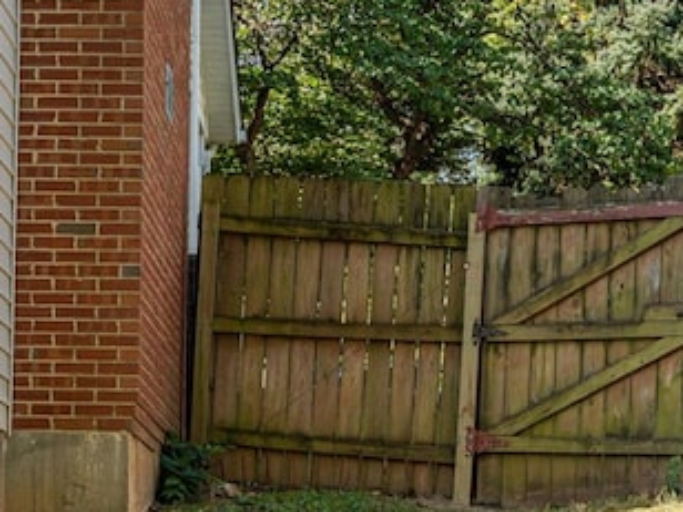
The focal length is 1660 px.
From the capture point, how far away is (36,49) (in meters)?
9.23

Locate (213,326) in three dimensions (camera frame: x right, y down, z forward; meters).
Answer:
(-0.89, 0.49, 11.70)

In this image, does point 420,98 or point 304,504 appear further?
point 420,98

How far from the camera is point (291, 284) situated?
11653 mm

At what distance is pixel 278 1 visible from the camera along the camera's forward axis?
2333 centimetres

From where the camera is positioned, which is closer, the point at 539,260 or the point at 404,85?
the point at 539,260

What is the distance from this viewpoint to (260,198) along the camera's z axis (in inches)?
460

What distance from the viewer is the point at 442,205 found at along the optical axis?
11.5 metres

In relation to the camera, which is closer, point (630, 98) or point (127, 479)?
point (127, 479)

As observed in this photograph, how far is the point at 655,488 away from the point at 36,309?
14.1ft

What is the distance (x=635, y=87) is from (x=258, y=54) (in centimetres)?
581

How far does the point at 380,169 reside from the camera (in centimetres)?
2508

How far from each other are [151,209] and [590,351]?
321 cm

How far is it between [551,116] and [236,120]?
7.99m

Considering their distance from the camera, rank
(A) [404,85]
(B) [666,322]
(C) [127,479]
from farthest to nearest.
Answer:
(A) [404,85]
(B) [666,322]
(C) [127,479]

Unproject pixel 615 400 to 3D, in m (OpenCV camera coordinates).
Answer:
(1.83, 0.97, 11.11)

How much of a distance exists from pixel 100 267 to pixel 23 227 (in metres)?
0.48

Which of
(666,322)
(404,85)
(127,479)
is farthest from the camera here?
(404,85)

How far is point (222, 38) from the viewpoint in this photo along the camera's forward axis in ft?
49.7

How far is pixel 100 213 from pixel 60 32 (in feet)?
3.38

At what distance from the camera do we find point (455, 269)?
11.5 metres

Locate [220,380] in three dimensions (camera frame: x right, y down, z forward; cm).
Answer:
(-84, 87, 1171)

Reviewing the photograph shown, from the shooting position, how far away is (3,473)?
29.7 feet
